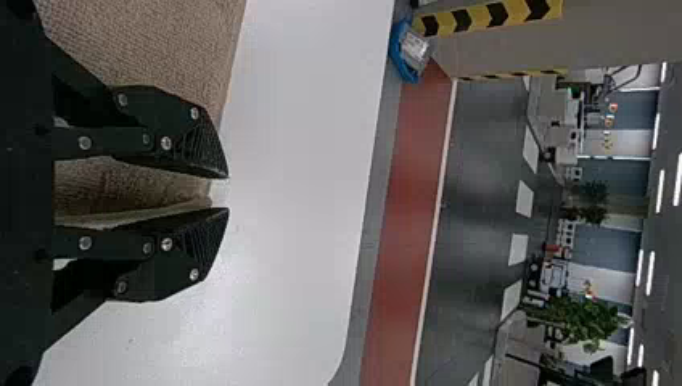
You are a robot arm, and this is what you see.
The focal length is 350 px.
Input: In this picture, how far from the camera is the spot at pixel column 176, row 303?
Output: The estimated depth of the spot at pixel column 176, row 303 from the camera is 21.0 centimetres.
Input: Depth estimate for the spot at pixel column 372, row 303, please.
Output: In this image, the depth of the spot at pixel column 372, row 303 is roughly 214.2 centimetres.
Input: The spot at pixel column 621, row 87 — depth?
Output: From the lens, the spot at pixel column 621, row 87 is about 1193.9 centimetres away.
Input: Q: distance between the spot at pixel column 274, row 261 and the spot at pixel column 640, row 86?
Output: Going straight from the spot at pixel column 274, row 261 to the spot at pixel column 640, row 86 covers 1562.9 centimetres.
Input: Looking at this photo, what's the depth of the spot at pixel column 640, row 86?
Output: The spot at pixel column 640, row 86 has a depth from the camera of 1170.4 centimetres.
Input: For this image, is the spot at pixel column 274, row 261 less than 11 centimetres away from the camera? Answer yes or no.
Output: no
